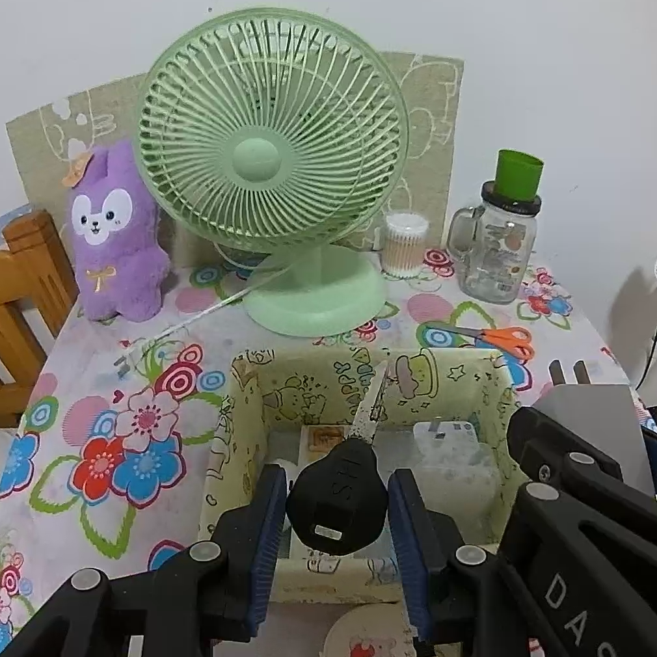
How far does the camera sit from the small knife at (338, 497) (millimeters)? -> Approx. 118 millimeters
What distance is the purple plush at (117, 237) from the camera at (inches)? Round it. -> Approx. 15 inches
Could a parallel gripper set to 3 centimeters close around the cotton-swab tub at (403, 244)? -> No
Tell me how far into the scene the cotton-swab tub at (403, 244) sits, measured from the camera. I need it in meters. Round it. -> Approx. 0.47 meters
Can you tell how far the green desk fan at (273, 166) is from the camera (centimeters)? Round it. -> Approx. 25 centimeters
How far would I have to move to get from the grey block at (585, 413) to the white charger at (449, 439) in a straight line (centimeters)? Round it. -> Approx. 16 centimeters
